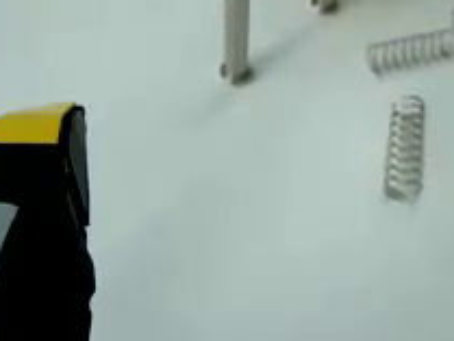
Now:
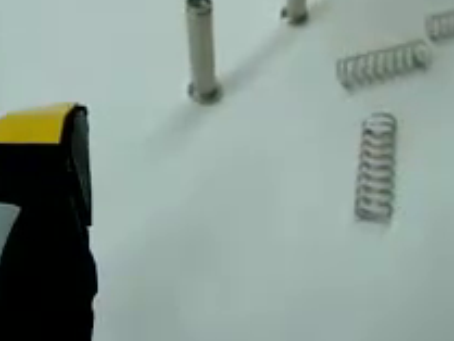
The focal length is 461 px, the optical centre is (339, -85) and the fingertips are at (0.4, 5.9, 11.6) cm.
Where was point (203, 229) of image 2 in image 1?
[227, 208]
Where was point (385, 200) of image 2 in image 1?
[414, 179]
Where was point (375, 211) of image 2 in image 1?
[402, 190]
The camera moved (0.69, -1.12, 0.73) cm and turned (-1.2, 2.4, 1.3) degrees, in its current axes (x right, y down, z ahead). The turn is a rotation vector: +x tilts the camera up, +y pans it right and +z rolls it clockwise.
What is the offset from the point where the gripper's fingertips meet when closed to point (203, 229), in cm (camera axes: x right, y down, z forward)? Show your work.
Match in image 1: (227, 208)
Lens distortion: too large to triangulate
Depth ≈ 14.5 cm
Right of the camera ≈ -5.4 cm
Down from the camera ≈ 12.4 cm
From the fingertips = (right, down, depth) - fingertips = (-5.4, 12.4, 14.5) - (0.4, 5.9, 11.6) = (-5.8, 6.5, 2.9) cm
Between the fingers? no
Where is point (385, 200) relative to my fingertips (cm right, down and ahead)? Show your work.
Match in image 1: (414, 179)
Lens distortion: too large to triangulate
Depth ≈ 16.9 cm
Right of the camera ≈ 2.0 cm
Down from the camera ≈ 12.2 cm
From the fingertips = (right, down, depth) - fingertips = (2.0, 12.2, 16.9) - (0.4, 5.9, 11.6) = (1.6, 6.3, 5.3) cm
Between the fingers? no
